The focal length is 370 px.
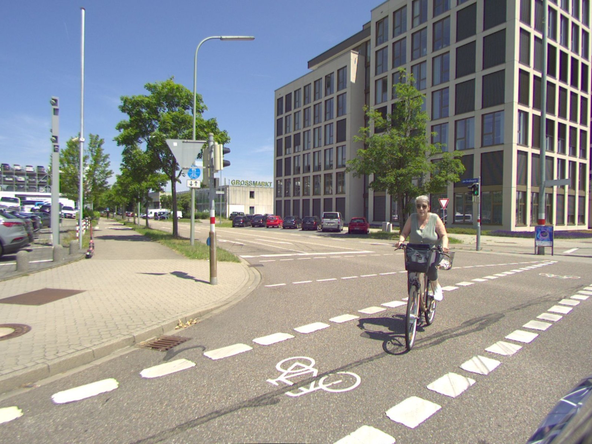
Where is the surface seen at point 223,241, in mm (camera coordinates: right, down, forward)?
(-3941, 1022, 19802)

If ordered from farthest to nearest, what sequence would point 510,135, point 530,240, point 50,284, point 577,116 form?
point 577,116 > point 510,135 > point 530,240 > point 50,284

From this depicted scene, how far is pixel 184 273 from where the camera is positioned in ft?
30.3

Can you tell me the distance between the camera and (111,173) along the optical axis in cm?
2617

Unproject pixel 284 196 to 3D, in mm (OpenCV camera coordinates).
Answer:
(-2020, -4262, 63260)

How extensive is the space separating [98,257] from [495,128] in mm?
40771

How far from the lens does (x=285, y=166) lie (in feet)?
208

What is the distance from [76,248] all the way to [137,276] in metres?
4.45

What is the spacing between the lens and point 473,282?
8.60 meters

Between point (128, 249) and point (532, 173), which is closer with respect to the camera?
point (128, 249)

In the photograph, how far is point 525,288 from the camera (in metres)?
7.96

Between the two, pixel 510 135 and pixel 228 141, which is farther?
pixel 510 135

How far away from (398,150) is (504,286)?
21817 millimetres

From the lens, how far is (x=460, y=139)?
3846 centimetres

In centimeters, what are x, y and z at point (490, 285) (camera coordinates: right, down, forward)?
(423, 132, 824)

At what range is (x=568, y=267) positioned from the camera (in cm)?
1187

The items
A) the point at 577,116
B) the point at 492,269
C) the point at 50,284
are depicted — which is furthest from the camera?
the point at 577,116

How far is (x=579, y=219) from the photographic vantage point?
41.0 meters

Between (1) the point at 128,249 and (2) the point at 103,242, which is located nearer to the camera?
(1) the point at 128,249

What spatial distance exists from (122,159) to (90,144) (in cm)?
918

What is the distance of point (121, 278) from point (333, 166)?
1825 inches

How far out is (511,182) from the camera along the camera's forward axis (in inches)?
1311

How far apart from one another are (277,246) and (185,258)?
6356 millimetres
